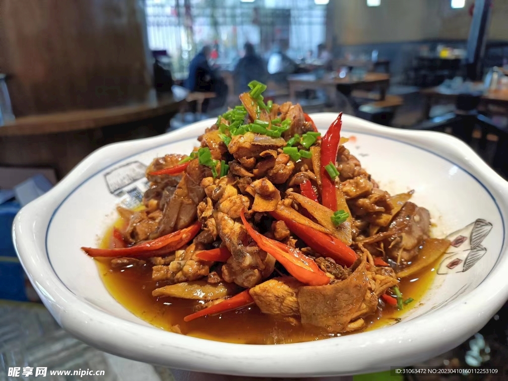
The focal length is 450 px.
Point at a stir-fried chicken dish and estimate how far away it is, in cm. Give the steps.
Pixel: (273, 223)
Opposite edges: (118, 208), (446, 246)
Size in pixels = sqrt((446 - 118)^2 + (246 - 208)^2) = 330 px
Real size ≈ 19.7 cm
Depth = focal length * real size / size in pixels = 450 * 19.7 / 330 = 26.9 cm
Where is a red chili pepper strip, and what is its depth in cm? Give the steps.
Pixel: (150, 245)
Opposite edges: (88, 254), (200, 229)
Size in pixels = sqrt((200 - 88)^2 + (254 - 229)^2) = 115 px
Real size ≈ 7.5 cm
Depth = focal length * real size / size in pixels = 450 * 7.5 / 115 = 29.3 cm
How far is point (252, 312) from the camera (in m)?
0.258
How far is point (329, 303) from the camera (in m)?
0.223
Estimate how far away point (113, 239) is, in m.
0.317
